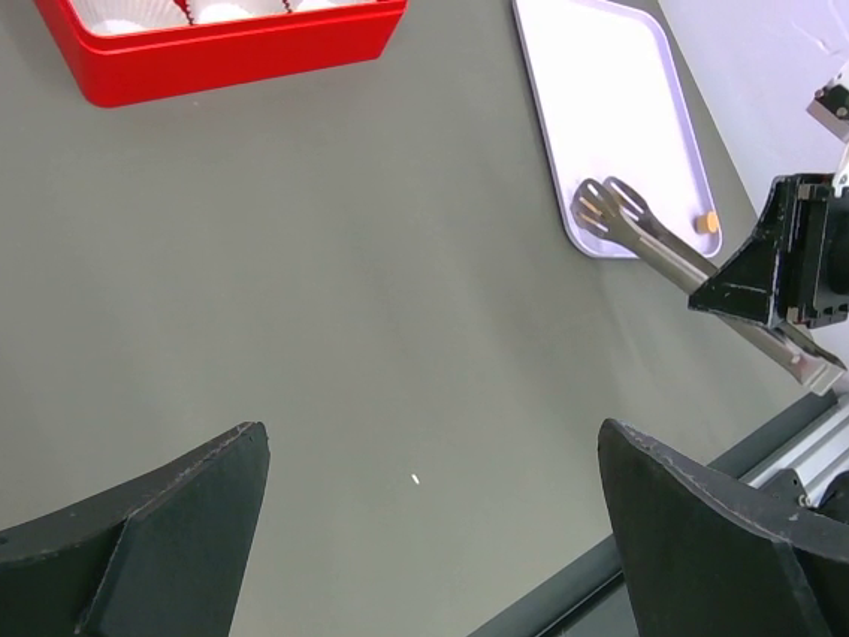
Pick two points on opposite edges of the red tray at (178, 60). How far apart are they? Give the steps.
Actual size ≈ 24.0 cm
Edge pixels: (63, 53), (380, 53)
Apparent size = 380 − 63 = 317 px
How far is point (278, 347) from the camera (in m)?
0.408
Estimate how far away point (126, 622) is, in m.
0.082
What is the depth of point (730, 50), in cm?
72.1
